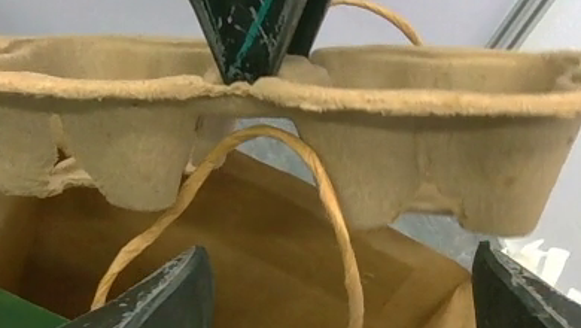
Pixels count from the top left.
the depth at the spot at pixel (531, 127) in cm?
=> The camera is 15.1 cm from the spot at pixel (531, 127).
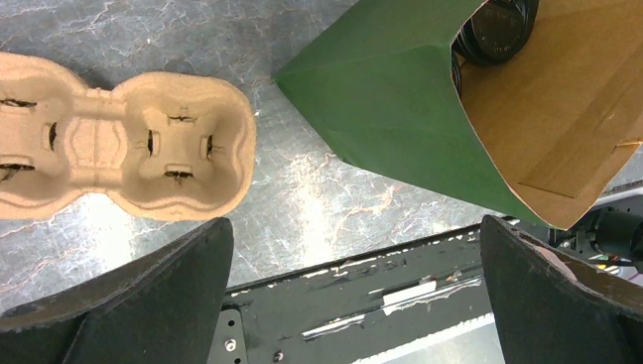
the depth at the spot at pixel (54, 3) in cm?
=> The camera is 34.3 cm from the spot at pixel (54, 3).
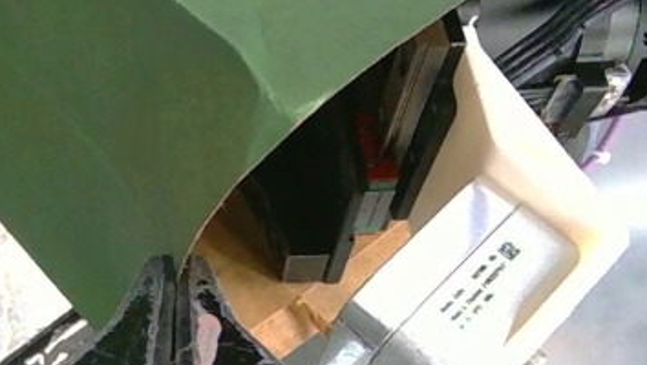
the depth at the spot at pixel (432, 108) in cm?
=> The camera is 17.4 cm from the spot at pixel (432, 108).
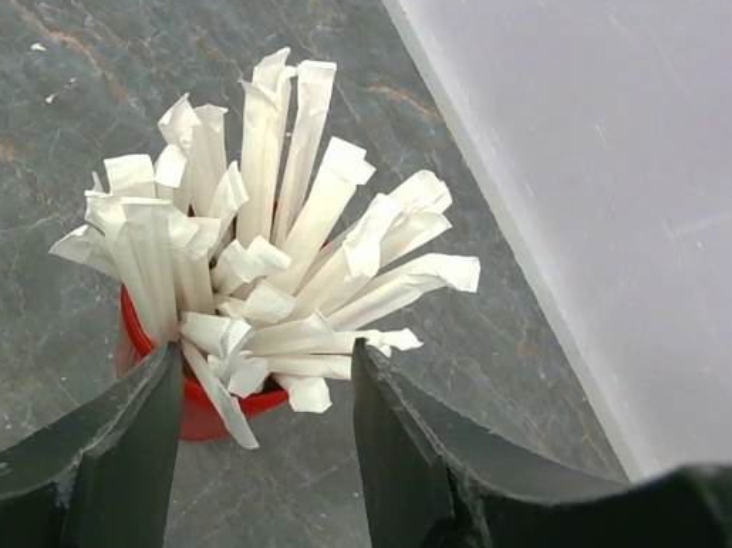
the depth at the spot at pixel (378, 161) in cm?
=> The camera is 53.0 cm from the spot at pixel (378, 161).
